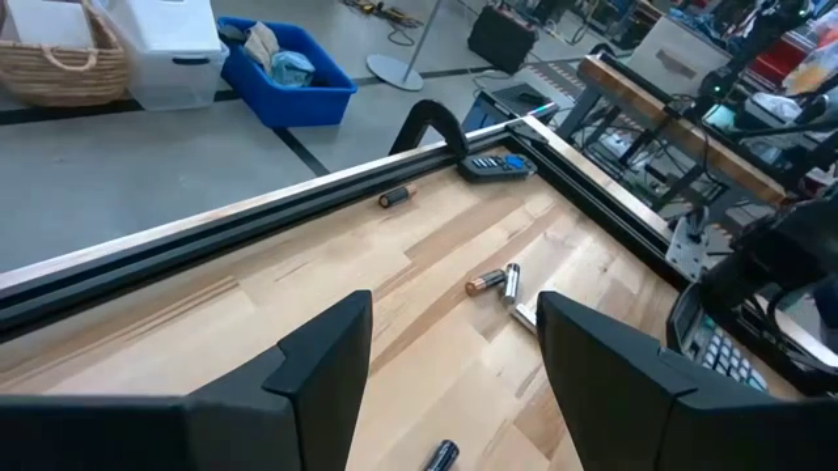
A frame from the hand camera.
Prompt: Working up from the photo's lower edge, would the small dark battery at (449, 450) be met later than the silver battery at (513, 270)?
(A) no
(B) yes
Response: (A)

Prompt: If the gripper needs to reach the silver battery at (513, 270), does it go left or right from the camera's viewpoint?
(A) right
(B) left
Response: (A)

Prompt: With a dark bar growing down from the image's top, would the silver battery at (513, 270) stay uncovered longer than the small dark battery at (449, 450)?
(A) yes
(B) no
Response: (B)

